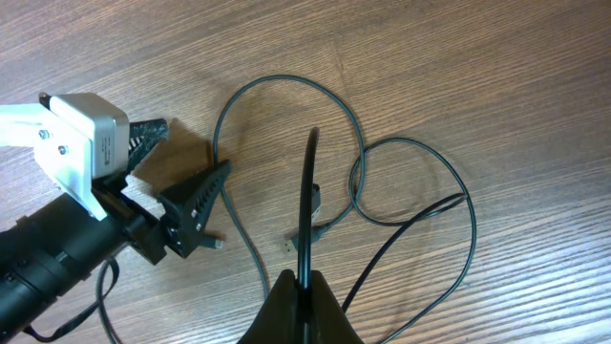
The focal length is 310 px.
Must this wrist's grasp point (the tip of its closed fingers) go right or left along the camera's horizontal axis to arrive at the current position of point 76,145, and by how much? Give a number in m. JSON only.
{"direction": "left", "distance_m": 0.134}

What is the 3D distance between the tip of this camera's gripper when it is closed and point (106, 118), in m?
0.17

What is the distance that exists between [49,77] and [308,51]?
0.904 feet

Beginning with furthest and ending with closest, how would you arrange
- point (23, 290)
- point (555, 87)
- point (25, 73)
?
point (25, 73)
point (555, 87)
point (23, 290)

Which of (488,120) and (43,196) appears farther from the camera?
(43,196)

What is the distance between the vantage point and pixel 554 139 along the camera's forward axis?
282 millimetres

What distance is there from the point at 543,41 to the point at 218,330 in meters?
0.42

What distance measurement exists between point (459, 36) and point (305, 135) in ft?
0.55

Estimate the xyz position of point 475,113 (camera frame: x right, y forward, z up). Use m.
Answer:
(0.162, 0.287, 0.054)

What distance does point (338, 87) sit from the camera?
0.976 ft

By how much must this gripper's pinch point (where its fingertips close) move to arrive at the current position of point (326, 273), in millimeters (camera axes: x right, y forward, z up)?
(25, 213, -67)

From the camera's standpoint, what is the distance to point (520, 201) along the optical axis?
288 mm

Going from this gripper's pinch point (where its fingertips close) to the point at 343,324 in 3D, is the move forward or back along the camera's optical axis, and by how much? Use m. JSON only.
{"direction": "back", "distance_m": 0.033}

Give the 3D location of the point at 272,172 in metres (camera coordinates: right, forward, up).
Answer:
(-0.030, 0.307, -0.001)

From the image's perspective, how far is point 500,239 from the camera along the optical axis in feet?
0.95

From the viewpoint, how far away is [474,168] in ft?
0.95

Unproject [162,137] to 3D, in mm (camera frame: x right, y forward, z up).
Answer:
(-140, 310, 34)

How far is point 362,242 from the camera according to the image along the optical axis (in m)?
0.30

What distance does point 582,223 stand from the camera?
28.4cm

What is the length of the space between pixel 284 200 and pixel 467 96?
0.20 metres

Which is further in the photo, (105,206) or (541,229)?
(541,229)

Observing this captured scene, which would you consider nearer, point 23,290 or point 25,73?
point 23,290

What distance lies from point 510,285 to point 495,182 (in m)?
0.10

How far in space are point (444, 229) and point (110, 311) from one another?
0.36 metres

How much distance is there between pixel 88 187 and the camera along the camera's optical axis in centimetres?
20.3

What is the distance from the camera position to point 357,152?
0.30 metres

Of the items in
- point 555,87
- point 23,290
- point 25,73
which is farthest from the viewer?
point 25,73
